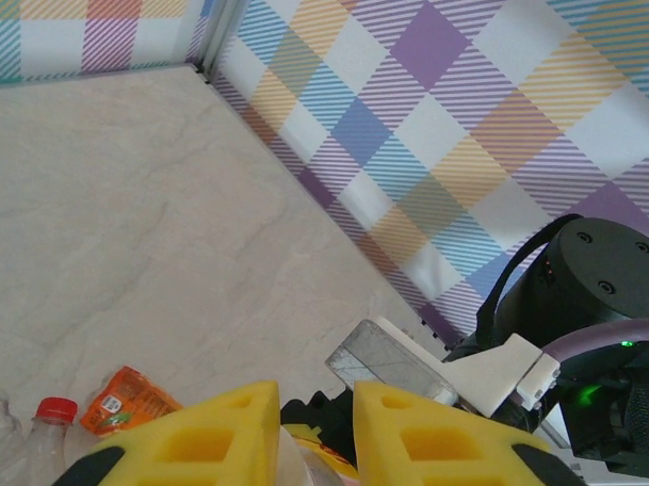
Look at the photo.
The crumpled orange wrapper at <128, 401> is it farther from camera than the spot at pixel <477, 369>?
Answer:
yes
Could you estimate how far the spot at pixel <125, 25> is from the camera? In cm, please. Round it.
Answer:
about 64 cm
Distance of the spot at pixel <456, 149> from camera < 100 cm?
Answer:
yes
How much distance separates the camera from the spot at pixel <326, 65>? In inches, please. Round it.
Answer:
about 28 in
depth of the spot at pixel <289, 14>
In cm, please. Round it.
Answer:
about 71 cm
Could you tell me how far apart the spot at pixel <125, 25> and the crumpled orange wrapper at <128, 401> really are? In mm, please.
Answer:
about 573 mm
